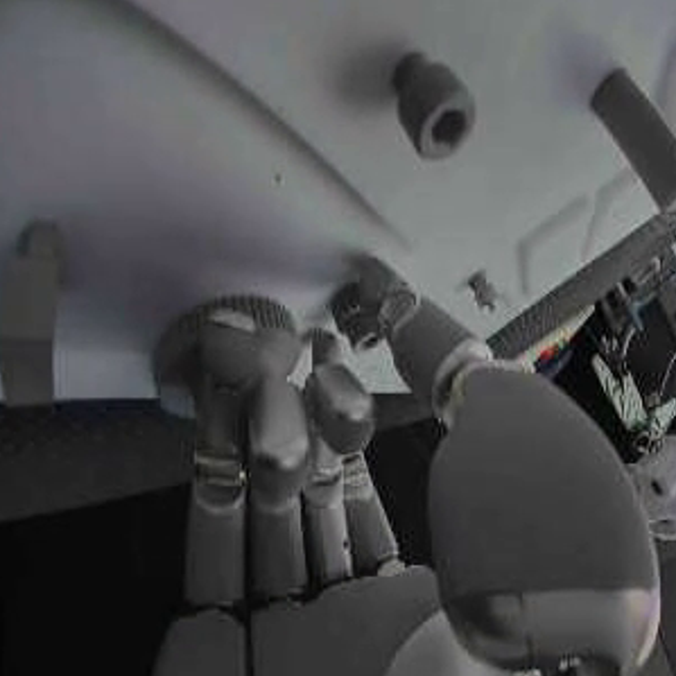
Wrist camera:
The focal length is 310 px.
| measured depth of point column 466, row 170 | 83 millimeters |
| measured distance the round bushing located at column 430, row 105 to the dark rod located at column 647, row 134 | 73 millimeters |
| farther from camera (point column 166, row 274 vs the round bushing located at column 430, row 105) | point column 166, row 274 |
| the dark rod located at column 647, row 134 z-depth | 52 millimeters |
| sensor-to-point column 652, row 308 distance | 761 millimeters |
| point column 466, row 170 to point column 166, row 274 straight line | 92 millimeters |
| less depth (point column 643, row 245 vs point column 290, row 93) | point column 290, row 93 |
